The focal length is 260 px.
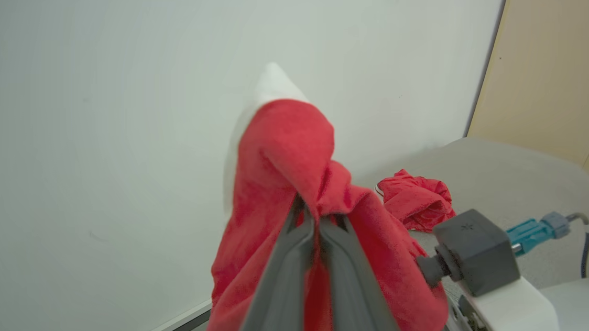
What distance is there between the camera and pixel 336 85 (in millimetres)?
751

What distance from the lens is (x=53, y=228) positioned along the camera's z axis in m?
0.440

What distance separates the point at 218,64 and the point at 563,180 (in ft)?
3.468

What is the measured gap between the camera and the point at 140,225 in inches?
20.91

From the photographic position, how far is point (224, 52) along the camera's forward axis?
53.3 cm

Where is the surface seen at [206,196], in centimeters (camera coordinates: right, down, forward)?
(-20.3, 7.2, 60.4)

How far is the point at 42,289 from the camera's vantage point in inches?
17.85

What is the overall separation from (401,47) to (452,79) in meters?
0.563

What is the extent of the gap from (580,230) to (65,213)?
1071 millimetres

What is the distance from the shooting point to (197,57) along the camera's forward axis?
50.4 cm

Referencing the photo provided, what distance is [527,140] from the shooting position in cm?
134.4

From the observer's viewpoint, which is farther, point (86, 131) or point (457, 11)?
point (457, 11)

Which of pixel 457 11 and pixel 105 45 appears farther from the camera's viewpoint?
pixel 457 11

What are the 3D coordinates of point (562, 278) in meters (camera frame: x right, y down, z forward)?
(0.495, 0.210, 0.416)

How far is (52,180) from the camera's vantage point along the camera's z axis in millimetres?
422

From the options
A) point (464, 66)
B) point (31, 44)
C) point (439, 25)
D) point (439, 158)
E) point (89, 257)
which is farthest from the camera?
point (464, 66)

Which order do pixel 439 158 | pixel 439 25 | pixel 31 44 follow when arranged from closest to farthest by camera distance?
pixel 31 44
pixel 439 158
pixel 439 25

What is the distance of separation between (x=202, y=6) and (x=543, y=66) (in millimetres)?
1654

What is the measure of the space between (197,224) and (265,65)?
0.404 meters

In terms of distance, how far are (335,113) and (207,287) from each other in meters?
0.611

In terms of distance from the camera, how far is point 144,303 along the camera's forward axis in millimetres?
588

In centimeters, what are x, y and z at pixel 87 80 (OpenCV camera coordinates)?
(-32.6, -13.4, 41.5)
